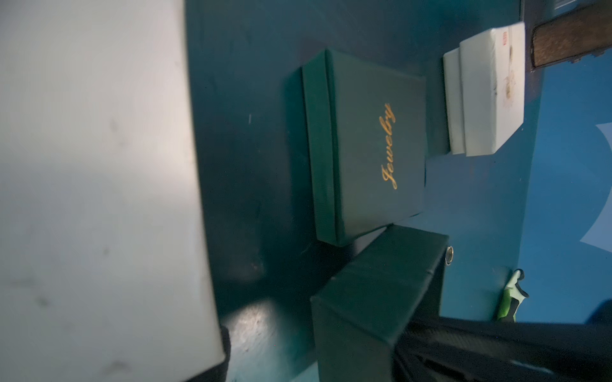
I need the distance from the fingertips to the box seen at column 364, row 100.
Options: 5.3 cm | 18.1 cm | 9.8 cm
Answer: 9.8 cm
